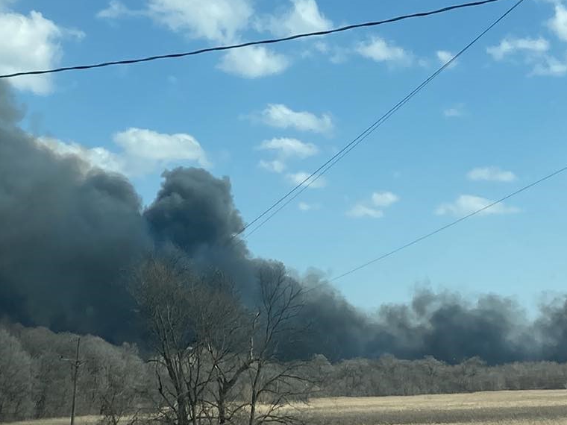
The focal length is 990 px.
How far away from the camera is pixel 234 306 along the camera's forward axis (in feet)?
172

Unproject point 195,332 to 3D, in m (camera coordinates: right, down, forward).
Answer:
(-4.54, 6.08, 50.48)

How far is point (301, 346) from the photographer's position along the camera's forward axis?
53.4 meters

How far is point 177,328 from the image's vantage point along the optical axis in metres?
50.3

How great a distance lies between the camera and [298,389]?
154 feet

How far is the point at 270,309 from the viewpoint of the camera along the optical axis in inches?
1878

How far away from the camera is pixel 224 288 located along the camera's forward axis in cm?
5474

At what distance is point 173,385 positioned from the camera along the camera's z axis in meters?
47.9

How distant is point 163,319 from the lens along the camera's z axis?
50300 millimetres

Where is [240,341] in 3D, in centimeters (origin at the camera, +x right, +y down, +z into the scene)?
(-218, 640, 4942)

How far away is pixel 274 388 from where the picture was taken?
45.5 meters

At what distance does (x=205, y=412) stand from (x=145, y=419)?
120 inches

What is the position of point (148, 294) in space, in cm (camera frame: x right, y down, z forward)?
(-710, 426, 5152)
